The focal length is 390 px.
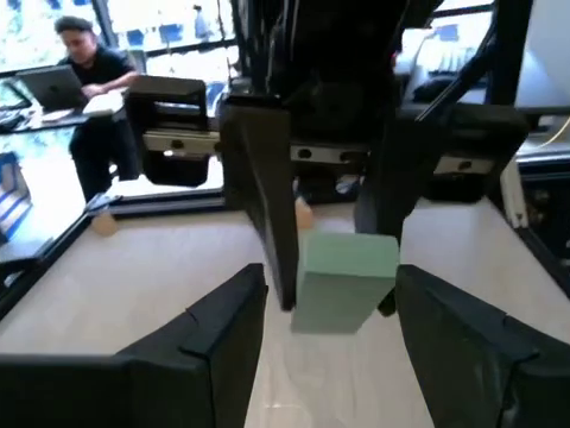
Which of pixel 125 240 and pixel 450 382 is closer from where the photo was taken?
pixel 450 382

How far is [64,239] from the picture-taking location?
2.201 ft

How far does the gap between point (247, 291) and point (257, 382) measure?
345mm

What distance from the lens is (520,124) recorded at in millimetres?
179

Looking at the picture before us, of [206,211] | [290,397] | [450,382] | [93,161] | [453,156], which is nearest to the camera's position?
[450,382]

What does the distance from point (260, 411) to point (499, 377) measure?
35.0cm

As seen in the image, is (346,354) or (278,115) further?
(346,354)

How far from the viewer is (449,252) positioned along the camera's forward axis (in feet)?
1.744

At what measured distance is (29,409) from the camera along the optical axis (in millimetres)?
37

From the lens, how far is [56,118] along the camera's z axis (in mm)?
1978

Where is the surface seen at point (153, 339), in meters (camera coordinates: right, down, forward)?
(-0.022, 0.021, 0.065)

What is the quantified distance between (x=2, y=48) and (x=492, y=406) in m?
4.186

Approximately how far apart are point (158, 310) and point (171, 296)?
2.9 centimetres

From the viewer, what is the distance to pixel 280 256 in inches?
6.02

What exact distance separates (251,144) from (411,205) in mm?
74

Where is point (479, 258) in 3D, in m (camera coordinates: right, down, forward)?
(0.260, 0.060, 0.512)

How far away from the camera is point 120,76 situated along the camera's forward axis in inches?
95.65

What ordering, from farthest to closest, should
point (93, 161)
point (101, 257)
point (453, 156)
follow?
point (93, 161) → point (101, 257) → point (453, 156)

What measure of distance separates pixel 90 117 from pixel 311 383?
74.82 inches

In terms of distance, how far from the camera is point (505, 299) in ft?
1.464

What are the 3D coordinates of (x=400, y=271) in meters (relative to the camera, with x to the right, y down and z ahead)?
(0.030, 0.015, 0.101)

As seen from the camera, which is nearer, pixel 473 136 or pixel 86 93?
pixel 473 136

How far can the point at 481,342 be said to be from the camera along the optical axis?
0.064m
